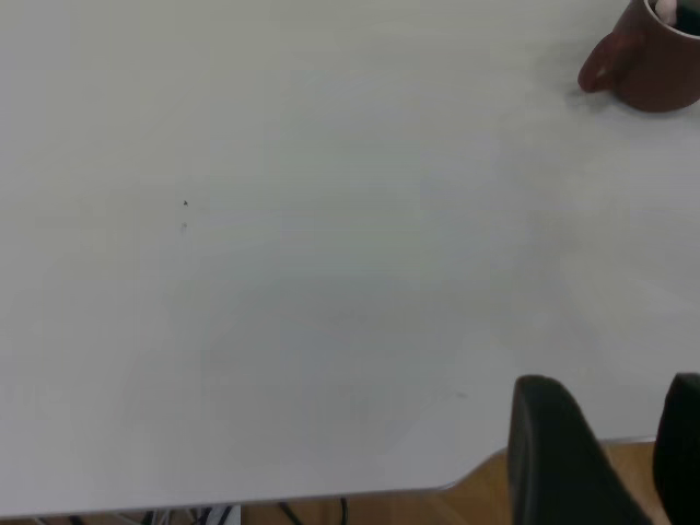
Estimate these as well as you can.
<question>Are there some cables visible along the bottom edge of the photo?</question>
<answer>Yes, a few cables can be seen below the edge of the table.</answer>
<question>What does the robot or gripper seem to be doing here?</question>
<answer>Possibly moving over a table, holding nothing visible</answer>
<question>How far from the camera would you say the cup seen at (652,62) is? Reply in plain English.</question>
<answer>The distance between the lens and the cup seen at (652,62) is 0.521 meters.</answer>
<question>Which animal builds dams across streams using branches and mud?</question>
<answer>The beaver builds dams from branches and mud.</answer>
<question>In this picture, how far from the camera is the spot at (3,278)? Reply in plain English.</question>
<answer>The camera sees the spot at (3,278) at a depth of 0.508 meters.</answer>
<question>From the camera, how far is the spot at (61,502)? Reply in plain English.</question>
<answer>Relative to the camera, the spot at (61,502) sits at a depth of 0.440 meters.</answer>
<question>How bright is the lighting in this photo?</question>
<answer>Fairly dim and soft</answer>
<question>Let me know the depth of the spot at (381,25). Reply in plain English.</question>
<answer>The spot at (381,25) appears at a camera distance of 0.622 meters.</answer>
